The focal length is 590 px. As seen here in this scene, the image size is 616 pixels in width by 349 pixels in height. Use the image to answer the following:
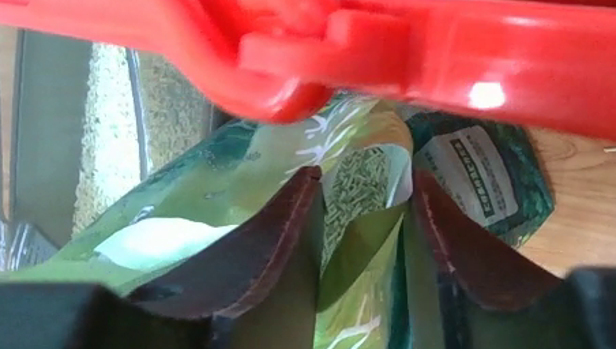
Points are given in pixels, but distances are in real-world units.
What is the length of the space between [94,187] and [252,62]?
0.529 m

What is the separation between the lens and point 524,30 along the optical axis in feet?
0.204

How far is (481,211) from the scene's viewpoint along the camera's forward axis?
0.263 m

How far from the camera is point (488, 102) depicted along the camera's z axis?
0.067m

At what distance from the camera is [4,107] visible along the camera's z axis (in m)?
0.504

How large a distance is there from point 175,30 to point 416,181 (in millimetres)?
66

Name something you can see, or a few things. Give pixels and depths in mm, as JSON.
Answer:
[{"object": "bag", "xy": [371, 269], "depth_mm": 157}, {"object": "box", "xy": [51, 119], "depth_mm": 542}]

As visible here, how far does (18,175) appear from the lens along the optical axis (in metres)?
0.532

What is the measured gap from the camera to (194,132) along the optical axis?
0.359 m

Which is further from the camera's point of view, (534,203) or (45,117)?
(45,117)

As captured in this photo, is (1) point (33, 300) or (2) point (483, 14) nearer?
(1) point (33, 300)

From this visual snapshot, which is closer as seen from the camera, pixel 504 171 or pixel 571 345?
pixel 571 345

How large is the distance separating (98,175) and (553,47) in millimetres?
548

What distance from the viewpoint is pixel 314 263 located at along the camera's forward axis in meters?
0.125

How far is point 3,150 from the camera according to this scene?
1.696ft

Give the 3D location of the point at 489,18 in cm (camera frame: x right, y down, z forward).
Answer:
(2.1, -1.8, 6.4)

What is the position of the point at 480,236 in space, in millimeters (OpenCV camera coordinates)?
(29, 10, 97)

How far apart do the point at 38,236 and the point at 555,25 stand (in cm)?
52.3
